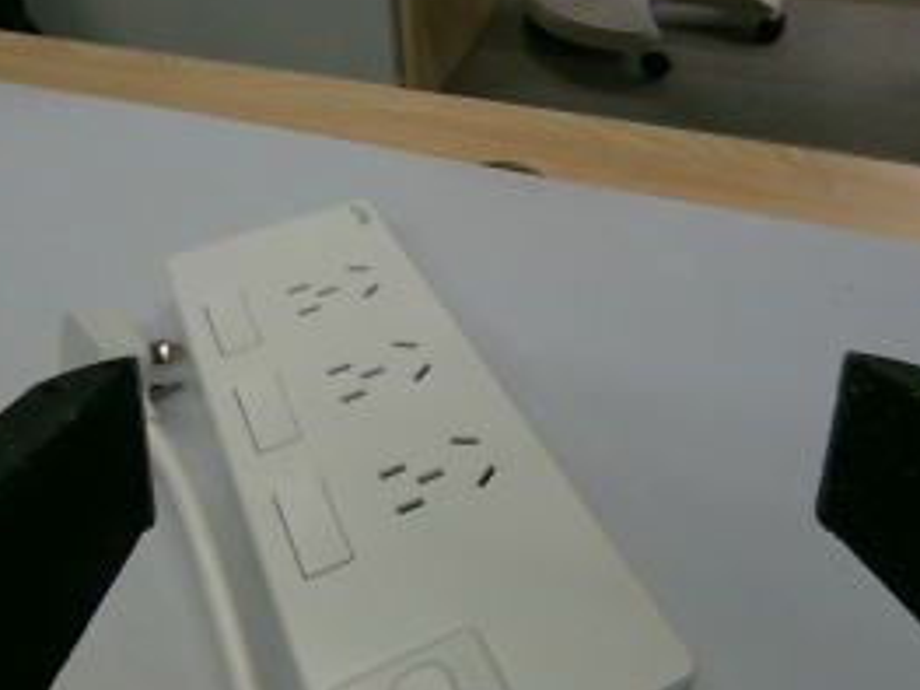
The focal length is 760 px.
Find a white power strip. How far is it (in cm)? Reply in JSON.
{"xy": [484, 642], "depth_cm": 17.9}
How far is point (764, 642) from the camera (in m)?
0.200
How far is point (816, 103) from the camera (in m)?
1.538
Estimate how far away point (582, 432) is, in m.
0.252
